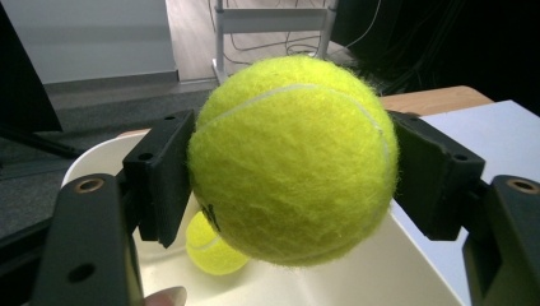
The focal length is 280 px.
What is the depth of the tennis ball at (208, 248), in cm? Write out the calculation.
Actual size ≈ 5.8 cm
Endpoints: (187, 228), (232, 271)
Apparent size = √((232 - 187)² + (271 - 228)²) = 62 px
Depth = focal length × actual size / apparent size = 280 × 5.8 / 62 = 26.2 cm
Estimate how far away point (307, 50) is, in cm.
228.1
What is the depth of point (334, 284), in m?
0.24
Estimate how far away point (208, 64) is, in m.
1.93
